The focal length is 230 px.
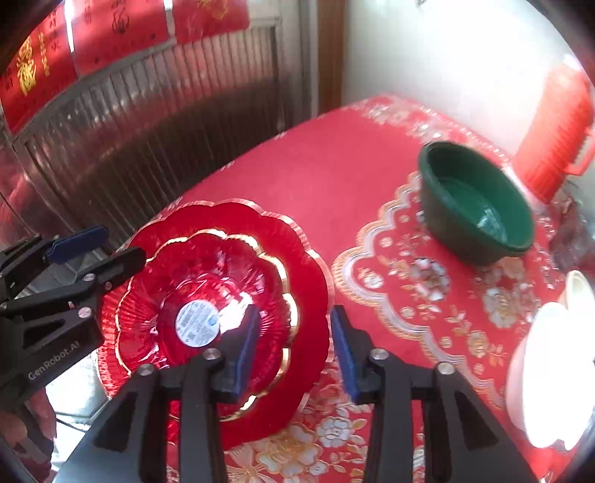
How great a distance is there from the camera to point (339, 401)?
148mm

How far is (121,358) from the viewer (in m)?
0.14

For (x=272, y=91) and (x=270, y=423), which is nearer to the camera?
(x=270, y=423)

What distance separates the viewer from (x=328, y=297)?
5.80 inches

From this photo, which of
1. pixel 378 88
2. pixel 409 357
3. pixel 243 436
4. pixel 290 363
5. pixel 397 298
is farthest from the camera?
pixel 378 88

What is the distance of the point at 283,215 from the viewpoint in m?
0.25

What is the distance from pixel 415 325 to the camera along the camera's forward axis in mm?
176

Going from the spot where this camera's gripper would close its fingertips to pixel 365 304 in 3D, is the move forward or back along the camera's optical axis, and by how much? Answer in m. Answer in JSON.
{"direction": "forward", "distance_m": 0.062}

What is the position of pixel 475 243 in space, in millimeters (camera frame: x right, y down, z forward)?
(167, -7, 164)

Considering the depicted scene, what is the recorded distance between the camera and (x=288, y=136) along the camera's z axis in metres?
0.34

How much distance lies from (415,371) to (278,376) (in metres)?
0.09

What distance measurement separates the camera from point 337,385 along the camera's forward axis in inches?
6.09

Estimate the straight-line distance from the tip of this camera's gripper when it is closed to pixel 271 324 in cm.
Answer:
4.4

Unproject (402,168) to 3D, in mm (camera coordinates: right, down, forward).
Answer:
(156, -120, 292)

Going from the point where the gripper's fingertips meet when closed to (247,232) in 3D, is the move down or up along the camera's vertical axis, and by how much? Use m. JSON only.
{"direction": "up", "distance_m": 0.053}

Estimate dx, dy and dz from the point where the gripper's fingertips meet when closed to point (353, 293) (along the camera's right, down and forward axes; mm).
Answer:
(51, 1, 68)

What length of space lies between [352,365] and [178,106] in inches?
20.40

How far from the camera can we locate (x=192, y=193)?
27.9 cm

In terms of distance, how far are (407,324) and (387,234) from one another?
97mm

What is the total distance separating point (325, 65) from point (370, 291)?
2.180ft

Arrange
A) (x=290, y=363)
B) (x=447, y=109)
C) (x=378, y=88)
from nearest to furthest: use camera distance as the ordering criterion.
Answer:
1. (x=290, y=363)
2. (x=447, y=109)
3. (x=378, y=88)

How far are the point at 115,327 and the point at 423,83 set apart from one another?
776 mm

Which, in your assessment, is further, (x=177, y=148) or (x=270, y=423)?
(x=177, y=148)

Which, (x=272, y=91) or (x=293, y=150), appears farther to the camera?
(x=272, y=91)

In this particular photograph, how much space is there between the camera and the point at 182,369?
0.232 ft

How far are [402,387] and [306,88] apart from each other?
0.75m

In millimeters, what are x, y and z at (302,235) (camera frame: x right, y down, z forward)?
(6, -12, 174)
